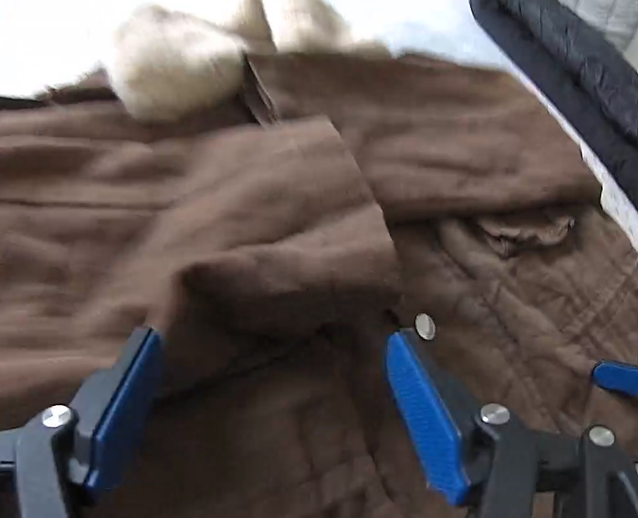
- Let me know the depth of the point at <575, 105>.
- 564 mm
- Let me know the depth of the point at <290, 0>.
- 337 mm
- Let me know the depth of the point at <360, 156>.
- 283 mm
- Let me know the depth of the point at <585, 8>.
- 1084 mm
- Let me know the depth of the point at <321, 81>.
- 303 mm
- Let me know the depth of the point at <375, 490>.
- 190 mm
